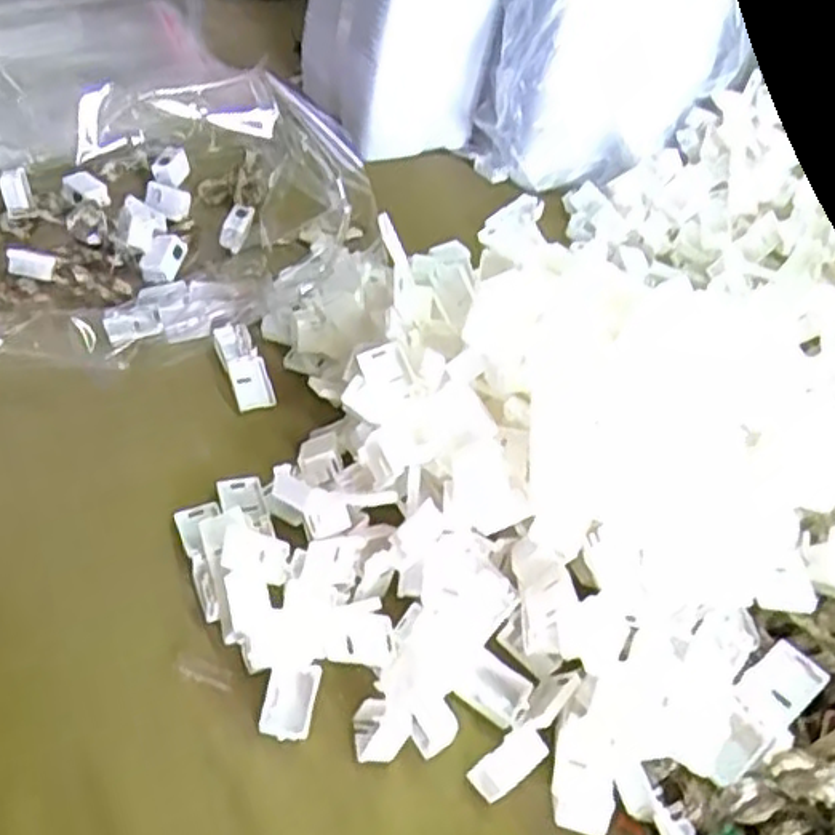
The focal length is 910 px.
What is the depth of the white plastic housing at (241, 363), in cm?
46.6
